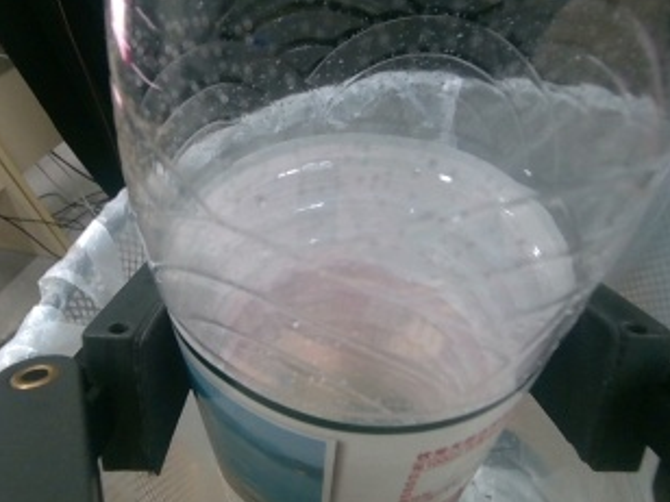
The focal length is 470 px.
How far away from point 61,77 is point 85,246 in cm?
122.3

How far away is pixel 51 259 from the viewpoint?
1.585 m

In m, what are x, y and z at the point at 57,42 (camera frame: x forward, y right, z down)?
(1.080, -0.667, -0.502)

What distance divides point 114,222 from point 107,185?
1.364 m

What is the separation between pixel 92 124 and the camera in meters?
1.237

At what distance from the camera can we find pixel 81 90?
1166mm

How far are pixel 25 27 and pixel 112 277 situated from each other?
3.946ft

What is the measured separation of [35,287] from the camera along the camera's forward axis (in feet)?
4.895

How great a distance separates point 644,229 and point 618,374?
13.9cm

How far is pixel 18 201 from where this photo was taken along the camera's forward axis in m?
1.389

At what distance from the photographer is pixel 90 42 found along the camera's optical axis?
1090 millimetres

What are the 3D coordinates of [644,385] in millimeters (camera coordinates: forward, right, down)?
(75, 47, 21)

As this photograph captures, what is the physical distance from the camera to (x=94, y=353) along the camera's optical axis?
68 millimetres

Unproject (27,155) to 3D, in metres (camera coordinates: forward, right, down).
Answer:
(1.382, -0.951, -0.295)

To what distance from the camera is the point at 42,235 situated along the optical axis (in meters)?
1.492

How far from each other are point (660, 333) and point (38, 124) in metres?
1.688

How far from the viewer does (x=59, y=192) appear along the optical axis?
70.84 inches
